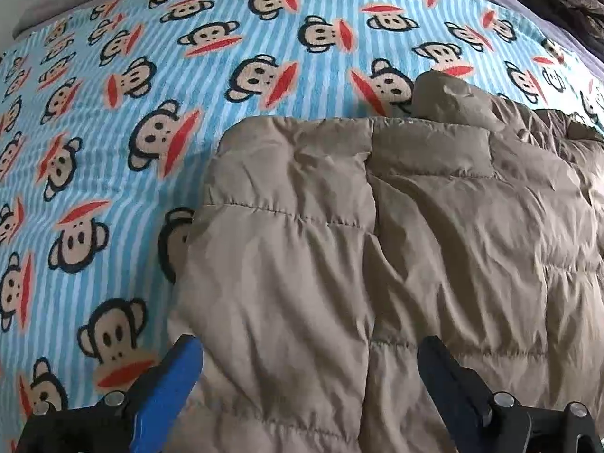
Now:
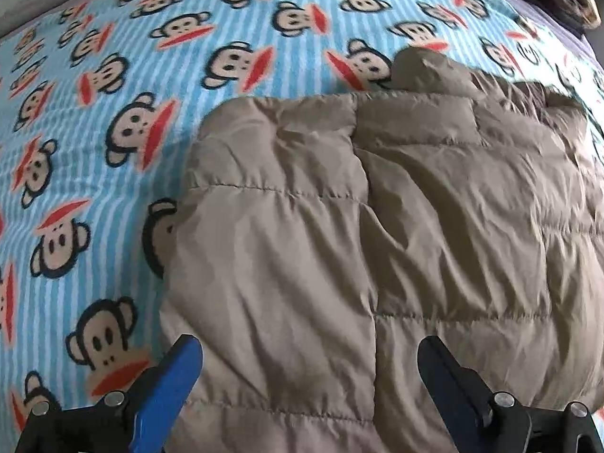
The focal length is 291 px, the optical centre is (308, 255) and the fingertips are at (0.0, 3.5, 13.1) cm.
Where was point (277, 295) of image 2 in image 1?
[279, 316]
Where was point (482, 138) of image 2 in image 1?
[495, 172]
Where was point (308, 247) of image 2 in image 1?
[312, 272]
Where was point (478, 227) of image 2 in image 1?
[479, 265]
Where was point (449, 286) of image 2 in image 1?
[445, 320]
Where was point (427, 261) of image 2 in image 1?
[425, 296]
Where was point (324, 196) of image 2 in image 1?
[332, 222]
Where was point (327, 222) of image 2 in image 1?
[332, 248]
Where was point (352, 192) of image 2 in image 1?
[359, 220]
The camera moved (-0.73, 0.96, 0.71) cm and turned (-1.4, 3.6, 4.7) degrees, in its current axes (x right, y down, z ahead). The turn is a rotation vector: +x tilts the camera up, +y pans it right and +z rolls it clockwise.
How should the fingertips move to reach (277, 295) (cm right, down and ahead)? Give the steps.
Match in image 1: (279, 316)
Lens distortion: small
Corrected for the turn = (279, 316) rotated by (1.4, -3.6, -4.7) degrees = (265, 312)
Disparity in y = 312 - 295 = 17 px
Pixels from centre = 312 - 255 = 57 px
Depth = (focal length * move down - pixels from centre * move ahead) / disparity = (291 * 0.96 - 57 * 0.71) / 17 = (279.36 - 40.47) / 17 = 238.89 / 17 = 14.1 cm
Right of the camera = (x - centre x) * depth / focal length = (277 - 308) * 14.1 / 291 = -1.5 cm
Down from the camera = (y - centre y) * depth / focal length = (295 - 255) * 14.1 / 291 = 1.9 cm
From the fingertips = (right, down, depth) - fingertips = (-1.5, 1.9, 14.1) - (0.0, 3.5, 13.1) = (-1.5, -1.6, 1.0) cm
Between the fingers? maybe
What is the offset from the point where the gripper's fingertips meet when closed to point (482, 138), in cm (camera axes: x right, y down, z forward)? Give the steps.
Match in image 1: (495, 172)
Lens distortion: too large to triangulate
Depth ~ 15.8 cm
Right of the camera ~ 11.6 cm
Down from the camera ~ -7.8 cm
From the fingertips = (right, down, depth) - fingertips = (11.6, -7.8, 15.8) - (0.0, 3.5, 13.1) = (11.6, -11.3, 2.7) cm
Between the fingers? no
